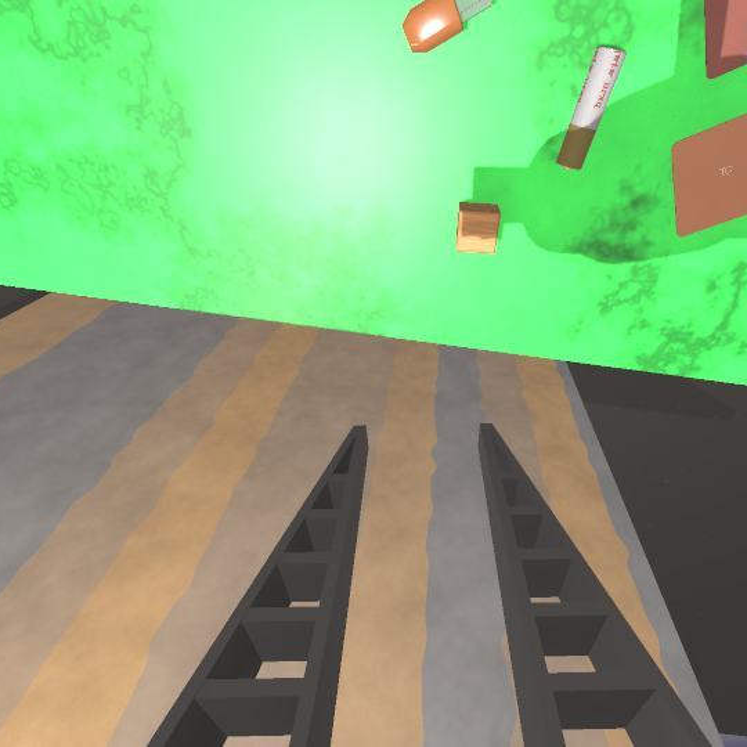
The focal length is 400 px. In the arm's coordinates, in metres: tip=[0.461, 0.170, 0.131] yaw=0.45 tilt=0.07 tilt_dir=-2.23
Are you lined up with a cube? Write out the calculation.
Cube: at (477, 227)
Spot straight below the gripper: (438, 237)
Error right in the image ≈ 0.022 m
Error up in the image ≈ 0.013 m
Image right, in the arm's axes = (cos(yaw), sin(yaw)) = (cos(0.45), sin(0.45)) = (0.900, 0.435)
Image up, in the arm's axes = (-sin(yaw), cos(yaw)) = (-0.435, 0.900)
Move = error right × image right + error up × image up = 0.022 × (0.900, 0.435) + 0.013 × (-0.435, 0.900) = (0.014, 0.021) m
New position = tip + move = (0.461, 0.170) + (0.014, 0.021) = (0.475, 0.191) m
Distance to move = √(0.014² + 0.021²) = 0.025 m
Lined up (within 0.02 m)? 0.025 ≥ 0.02, so no
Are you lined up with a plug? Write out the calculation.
Plug: at (439, 21)
Spot straight below the gripper: (438, 237)
Error right in the image ≈ 0.000 m
Error up in the image ≈ 0.101 m
Image right, in the arm's axes = (cos(yaw), sin(yaw)) = (cos(0.45), sin(0.45)) = (0.900, 0.435)
Image up, in the arm's axes = (-sin(yaw), cos(yaw)) = (-0.435, 0.900)
Move = error right × image right + error up × image up = 0.000 × (0.900, 0.435) + 0.101 × (-0.435, 0.900) = (-0.044, 0.091) m
New position = tip + move = (0.461, 0.170) + (-0.044, 0.091) = (0.417, 0.261) m
Distance to move = √((-0.044)² + 0.091²) = 0.101 m
Lined up (within 0.02 m)? 0.101 ≥ 0.02, so no
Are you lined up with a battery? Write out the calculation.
Battery: at (589, 107)
Spot straight below the gripper: (438, 237)
Error right in the image ≈ 0.074 m
Error up in the image ≈ 0.068 m
Image right, in the arm's axes = (cos(yaw), sin(yaw)) = (cos(0.45), sin(0.45)) = (0.900, 0.435)
Image up, in the arm's axes = (-sin(yaw), cos(yaw)) = (-0.435, 0.900)
Move = error right × image right + error up × image up = 0.074 × (0.900, 0.435) + 0.068 × (-0.435, 0.900) = (0.037, 0.093) m
New position = tip + move = (0.461, 0.170) + (0.037, 0.093) = (0.498, 0.263) m
Distance to move = √(0.037² + 0.093²) = 0.100 m
Lined up (within 0.02 m)? 0.100 ≥ 0.02, so no
